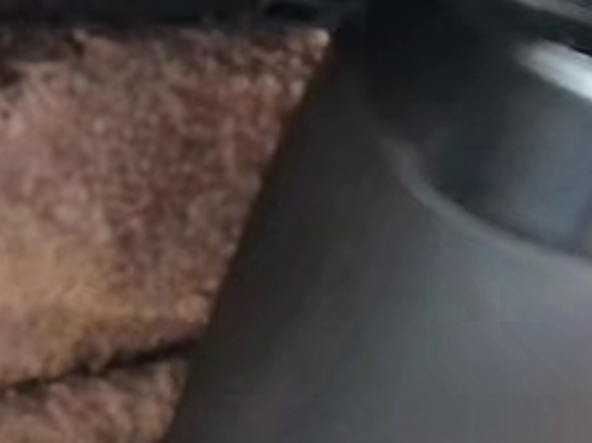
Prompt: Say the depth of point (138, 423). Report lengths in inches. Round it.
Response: It's about 3 in away.

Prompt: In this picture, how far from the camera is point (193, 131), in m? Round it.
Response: About 0.07 m.

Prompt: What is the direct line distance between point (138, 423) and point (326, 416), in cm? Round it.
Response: Approximately 2 cm.

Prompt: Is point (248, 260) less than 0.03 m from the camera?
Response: Nope.

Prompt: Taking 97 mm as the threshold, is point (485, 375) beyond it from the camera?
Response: Nope.

